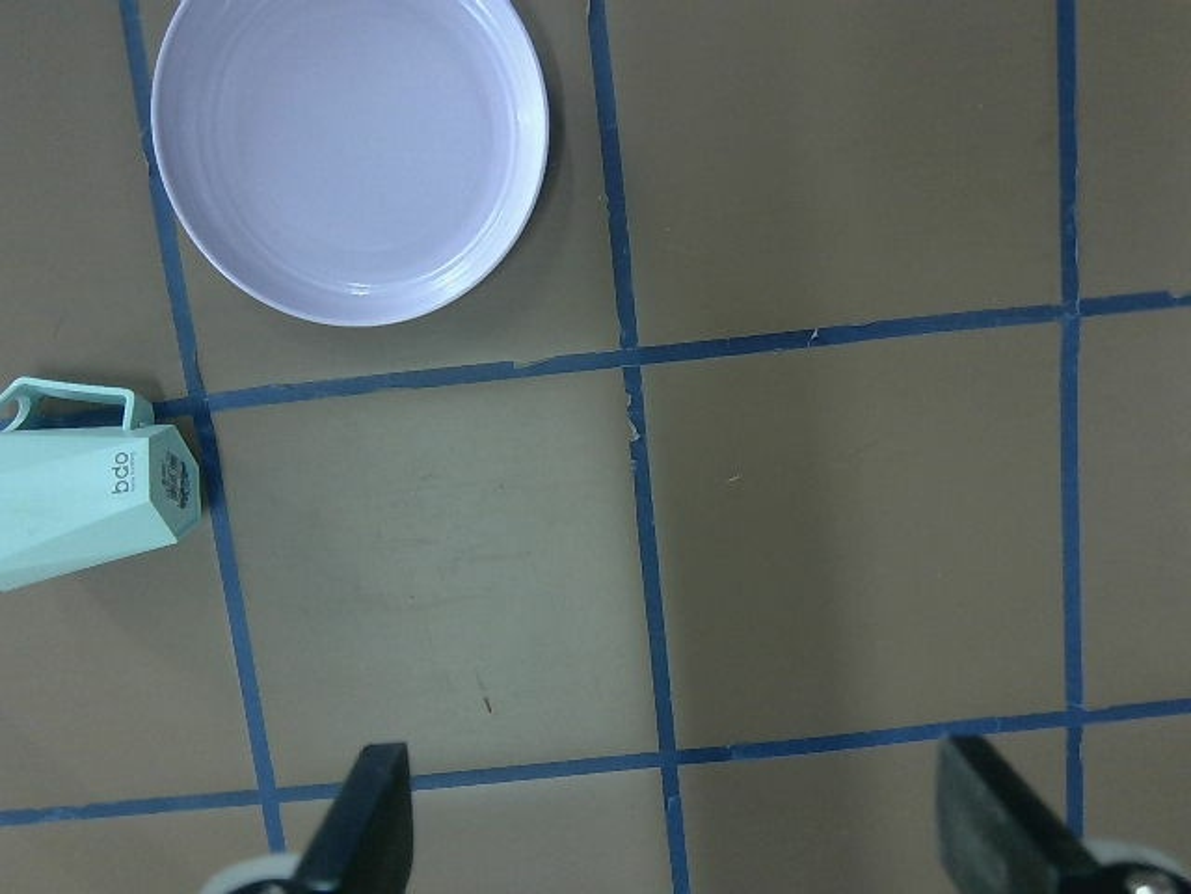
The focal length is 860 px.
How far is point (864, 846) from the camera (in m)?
0.525
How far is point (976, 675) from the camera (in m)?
0.506
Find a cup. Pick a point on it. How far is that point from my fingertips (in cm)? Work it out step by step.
Where the fingertips would meet: pixel (667, 760), depth ~ 16.0 cm
Cup: pixel (93, 494), depth ~ 42.7 cm
Forward = object depth - fingertip depth = 42.7 - 16.0 = 26.7 cm
Right of the fingertips ~ -26.3 cm
Down from the fingertips ~ -3.6 cm
Distance = sqrt(forward**2 + right**2 + down**2) = sqrt(26.7**2 + (-26.3)**2 + (-3.6)**2) = 37.7 cm
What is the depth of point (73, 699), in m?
0.514
